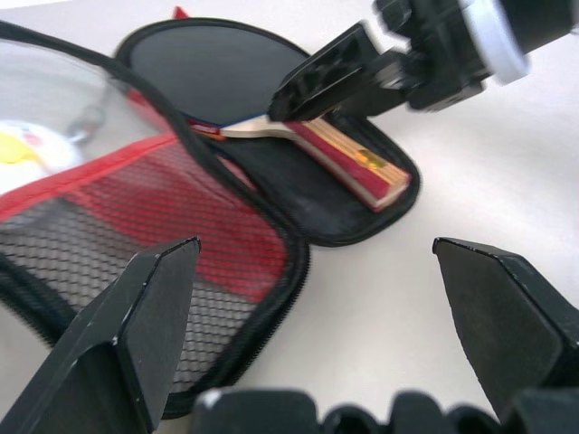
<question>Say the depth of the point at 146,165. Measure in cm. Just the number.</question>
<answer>19.0</answer>
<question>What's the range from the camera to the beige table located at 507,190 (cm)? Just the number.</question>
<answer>26.3</answer>
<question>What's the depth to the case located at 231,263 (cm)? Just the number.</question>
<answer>17.6</answer>
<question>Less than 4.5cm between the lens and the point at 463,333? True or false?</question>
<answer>False</answer>
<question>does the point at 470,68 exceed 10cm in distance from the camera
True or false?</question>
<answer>True</answer>
